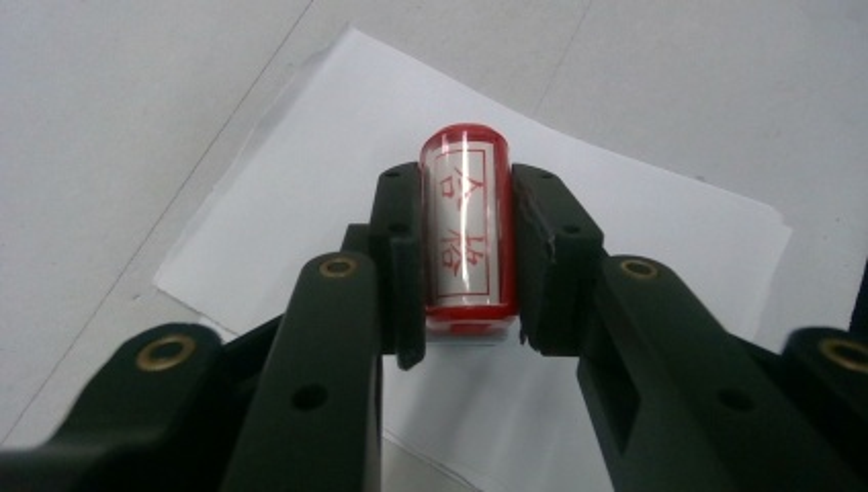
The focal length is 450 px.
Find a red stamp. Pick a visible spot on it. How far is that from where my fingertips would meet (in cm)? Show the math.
Where the fingertips would meet: pixel (453, 226), depth ≈ 10.8 cm
Red stamp: pixel (467, 232), depth ≈ 10.3 cm
Ahead = object depth − fingertip depth = 10.3 − 10.8 = -0.5 cm
Right of the fingertips ≈ 0.3 cm
Down from the fingertips ≈ 0.2 cm
Total distance = √(ahead² + right² + down²) = √((-0.5)² + 0.3² + 0.2²) = 0.6 cm
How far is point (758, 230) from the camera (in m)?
0.136
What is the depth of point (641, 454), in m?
0.063
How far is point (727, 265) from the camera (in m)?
0.133
